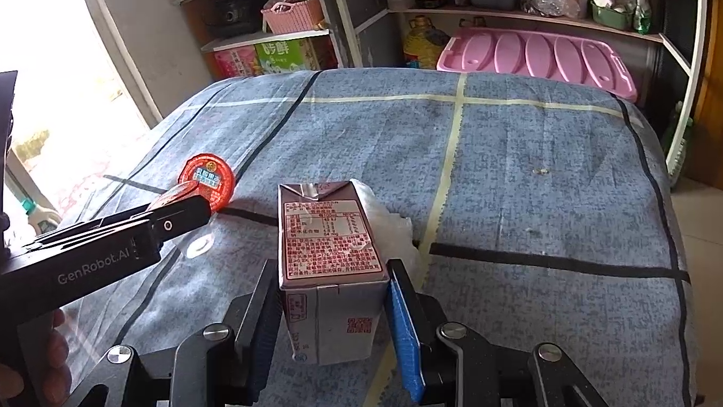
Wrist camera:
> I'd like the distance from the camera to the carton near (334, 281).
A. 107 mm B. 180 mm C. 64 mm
A
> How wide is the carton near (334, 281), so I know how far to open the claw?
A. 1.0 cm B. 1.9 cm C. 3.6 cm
C
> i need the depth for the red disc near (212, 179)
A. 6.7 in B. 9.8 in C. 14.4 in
B
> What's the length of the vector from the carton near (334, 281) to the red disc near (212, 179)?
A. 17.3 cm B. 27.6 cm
A
